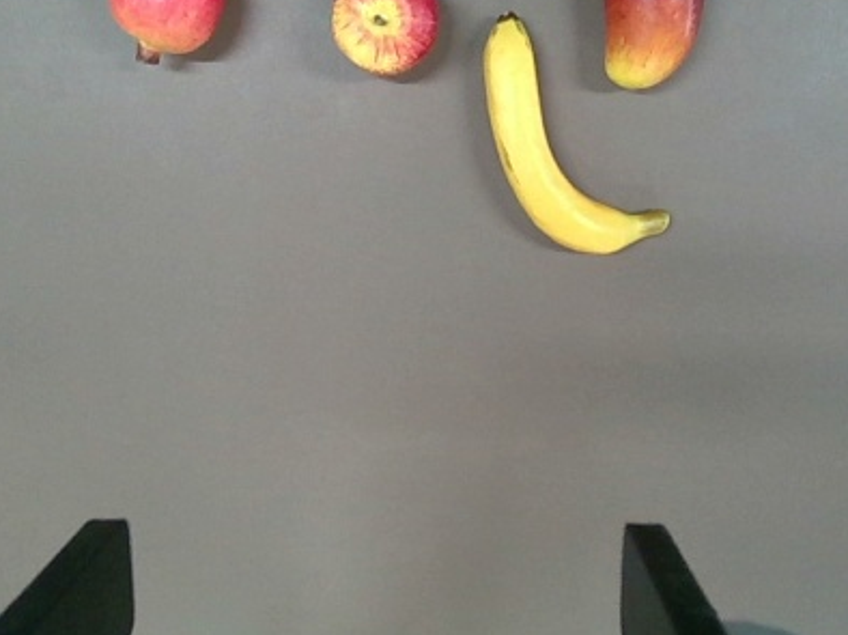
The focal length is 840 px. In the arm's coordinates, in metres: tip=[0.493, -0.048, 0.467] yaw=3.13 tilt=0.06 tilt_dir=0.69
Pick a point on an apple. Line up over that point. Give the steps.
Apple: pixel (384, 20)
Going straight down, the gripper lands at: (442, 256)
Gap right in the image ~ -0.034 m
Gap up in the image ~ 0.166 m
Image right, in the arm's axes = (cos(yaw), sin(yaw)) = (cos(3.13), sin(3.13)) = (-1.000, 0.012)
Image up, in the arm's axes = (-sin(yaw), cos(yaw)) = (-0.012, -1.000)
Move = gap right * image right + gap up * image up = -0.034 * (-1.000, 0.012) + 0.166 * (-0.012, -1.000) = (0.032, -0.166) m
New position = tip + move = (0.493, -0.048) + (0.032, -0.166) = (0.525, -0.214) m
Length of the move = sqrt(0.032**2 + (-0.166)**2) = 0.169 m
Lined up to begin with (within 0.02 m)? 0.169 >= 0.02, so no
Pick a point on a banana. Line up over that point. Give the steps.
Banana: pixel (545, 149)
Going straight down, the gripper lands at: (442, 256)
Gap right in the image ~ 0.074 m
Gap up in the image ~ 0.079 m
Image right, in the arm's axes = (cos(yaw), sin(yaw)) = (cos(3.13), sin(3.13)) = (-1.000, 0.012)
Image up, in the arm's axes = (-sin(yaw), cos(yaw)) = (-0.012, -1.000)
Move = gap right * image right + gap up * image up = 0.074 * (-1.000, 0.012) + 0.079 * (-0.012, -1.000) = (-0.075, -0.078) m
New position = tip + move = (0.493, -0.048) + (-0.075, -0.078) = (0.418, -0.126) m
Length of the move = sqrt((-0.075)**2 + (-0.078)**2) = 0.108 m
Lined up to begin with (within 0.02 m)? 0.108 >= 0.02, so no
